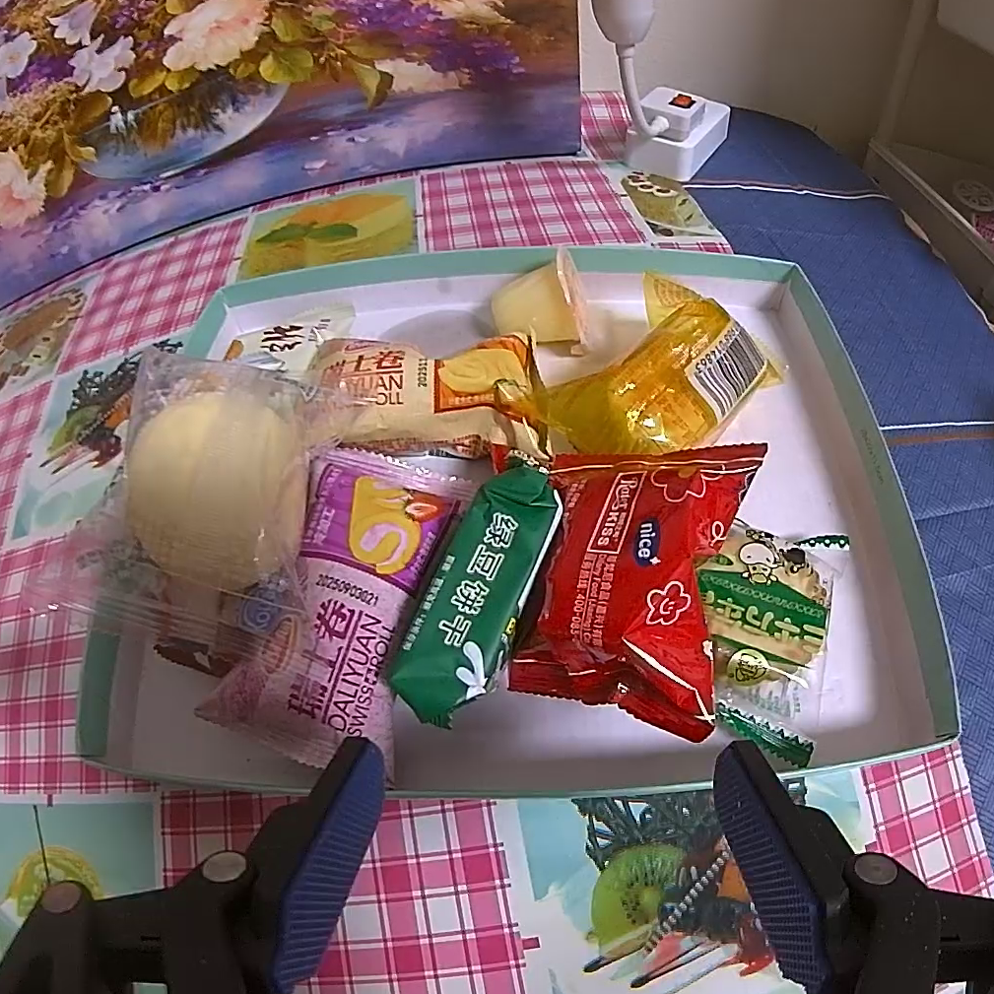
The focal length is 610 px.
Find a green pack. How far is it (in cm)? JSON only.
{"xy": [477, 599], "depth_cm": 16.3}
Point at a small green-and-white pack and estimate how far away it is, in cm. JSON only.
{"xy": [762, 619], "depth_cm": 18.2}
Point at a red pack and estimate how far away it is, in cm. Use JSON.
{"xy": [629, 573], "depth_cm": 15.0}
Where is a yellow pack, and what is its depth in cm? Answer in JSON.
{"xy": [660, 384], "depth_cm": 19.3}
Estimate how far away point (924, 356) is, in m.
0.271
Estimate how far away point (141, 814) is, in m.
0.174
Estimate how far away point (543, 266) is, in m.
0.259
